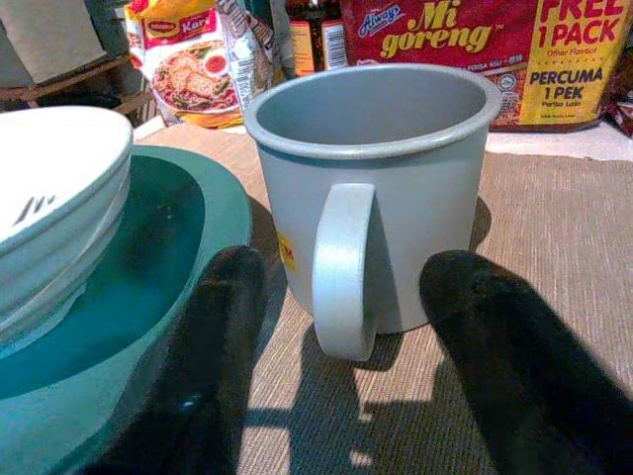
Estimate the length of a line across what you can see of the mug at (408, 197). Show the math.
Real span ≈ 6.9 cm
Edge pixels: (278, 233), (479, 179)
Apparent span = sqrt((479 - 278)^2 + (233 - 179)^2) = 208 px
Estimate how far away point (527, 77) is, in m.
0.254
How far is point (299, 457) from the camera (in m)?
0.116
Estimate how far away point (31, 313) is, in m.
0.130
